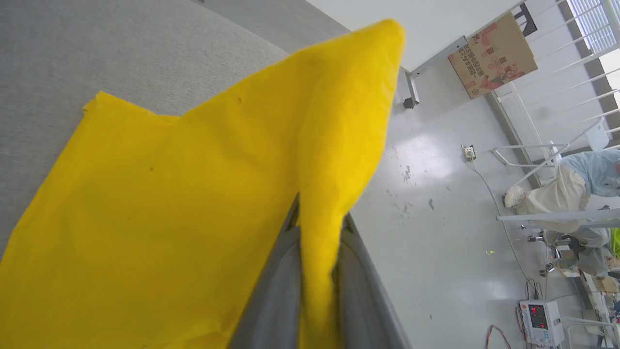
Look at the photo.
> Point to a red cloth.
The camera can't see the red cloth from here.
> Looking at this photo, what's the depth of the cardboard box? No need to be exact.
I'd estimate 186 cm.
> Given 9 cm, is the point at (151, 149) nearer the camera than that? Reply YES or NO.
NO
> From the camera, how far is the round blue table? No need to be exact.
I can't find the round blue table in this picture.
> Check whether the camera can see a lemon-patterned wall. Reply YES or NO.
NO
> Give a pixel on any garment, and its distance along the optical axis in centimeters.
(169, 204), 14 cm
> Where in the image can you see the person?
(577, 189)
